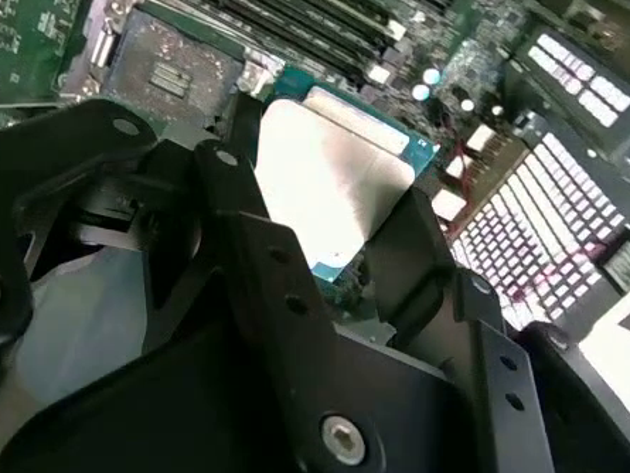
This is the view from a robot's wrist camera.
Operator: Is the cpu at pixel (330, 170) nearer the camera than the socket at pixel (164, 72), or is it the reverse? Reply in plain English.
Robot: Looking at the cpu at pixel (330, 170) and the socket at pixel (164, 72), the camera sits closer to the cpu.
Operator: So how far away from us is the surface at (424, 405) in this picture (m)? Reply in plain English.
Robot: The camera sees the surface at (424, 405) at a depth of 0.085 m.
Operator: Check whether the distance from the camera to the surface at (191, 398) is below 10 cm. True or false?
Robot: true
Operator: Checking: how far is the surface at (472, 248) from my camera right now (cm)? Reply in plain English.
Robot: From the lens, the surface at (472, 248) is about 27.6 cm away.
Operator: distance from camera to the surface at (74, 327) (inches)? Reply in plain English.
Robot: From the viewpoint of this photo, the surface at (74, 327) is 10.0 in away.
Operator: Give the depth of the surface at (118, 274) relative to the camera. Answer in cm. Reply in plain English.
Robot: The surface at (118, 274) has a depth from the camera of 29.3 cm.
